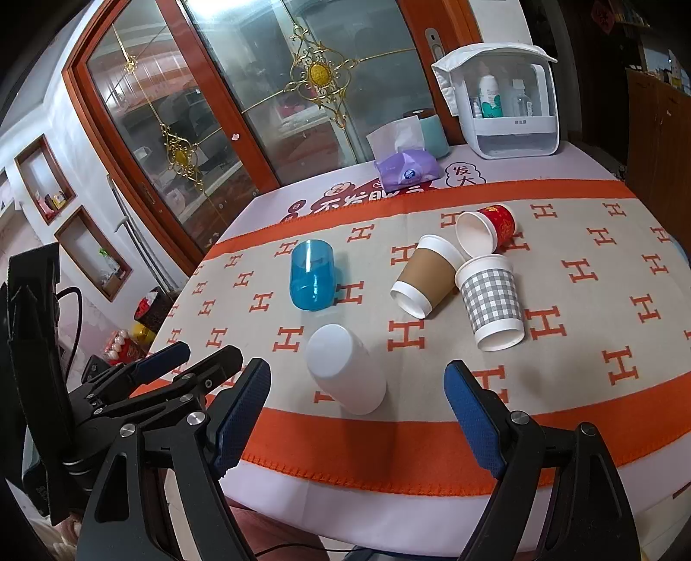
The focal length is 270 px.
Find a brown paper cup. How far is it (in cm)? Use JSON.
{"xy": [426, 279], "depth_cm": 29.2}
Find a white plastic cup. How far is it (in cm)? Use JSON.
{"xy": [341, 367], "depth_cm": 21.1}
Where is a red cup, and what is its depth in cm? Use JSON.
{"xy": [483, 230], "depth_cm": 31.3}
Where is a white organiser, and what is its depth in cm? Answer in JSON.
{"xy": [509, 135], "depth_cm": 46.7}
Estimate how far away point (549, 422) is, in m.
0.18
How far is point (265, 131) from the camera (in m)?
0.75
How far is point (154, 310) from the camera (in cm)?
118.3
